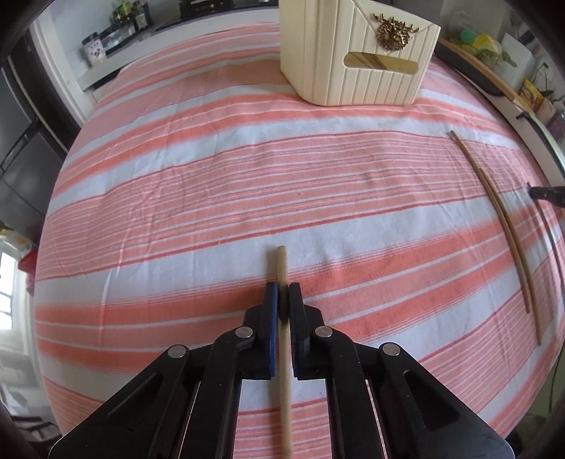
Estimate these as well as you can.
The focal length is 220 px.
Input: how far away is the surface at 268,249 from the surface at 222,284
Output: 0.036 m.
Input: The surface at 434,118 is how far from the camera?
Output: 0.199 m.
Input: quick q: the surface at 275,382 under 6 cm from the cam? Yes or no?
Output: No.
